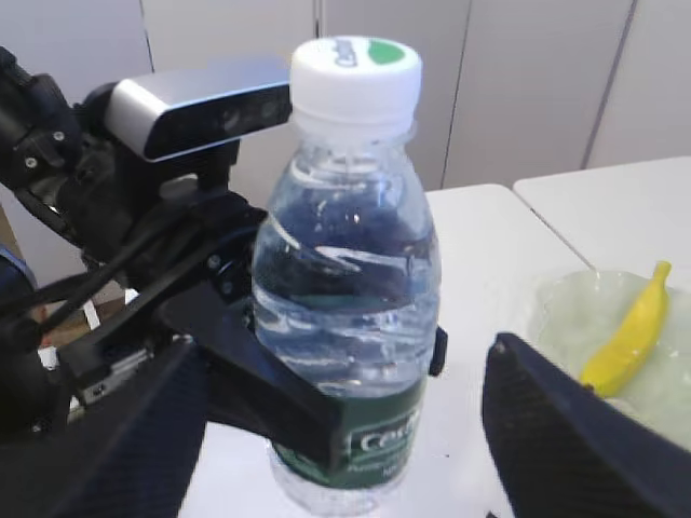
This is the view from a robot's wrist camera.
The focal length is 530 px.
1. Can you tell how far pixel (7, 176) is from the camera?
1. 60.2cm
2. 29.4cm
2
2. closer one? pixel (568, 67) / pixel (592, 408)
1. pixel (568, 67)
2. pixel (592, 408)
2
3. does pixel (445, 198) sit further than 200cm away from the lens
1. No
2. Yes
1
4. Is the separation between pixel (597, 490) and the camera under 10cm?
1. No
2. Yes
2
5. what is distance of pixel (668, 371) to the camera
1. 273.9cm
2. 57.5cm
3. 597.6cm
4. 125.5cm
2
